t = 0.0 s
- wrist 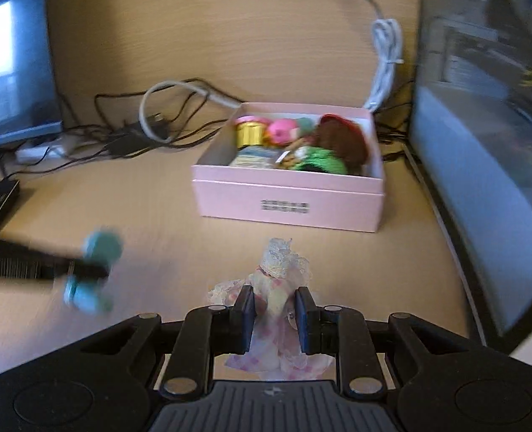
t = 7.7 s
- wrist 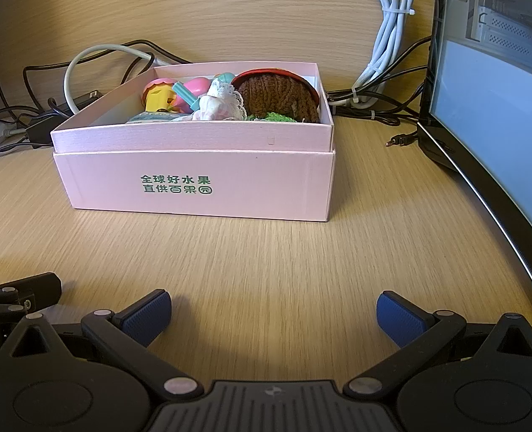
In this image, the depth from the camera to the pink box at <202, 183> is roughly 8 inches.
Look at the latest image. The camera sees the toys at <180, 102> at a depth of 11 inches.
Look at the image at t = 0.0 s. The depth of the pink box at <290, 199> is 13 inches.
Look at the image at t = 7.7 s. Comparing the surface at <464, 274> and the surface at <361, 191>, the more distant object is the surface at <361, 191>.
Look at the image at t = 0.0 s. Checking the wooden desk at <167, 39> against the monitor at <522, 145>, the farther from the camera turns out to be the wooden desk.
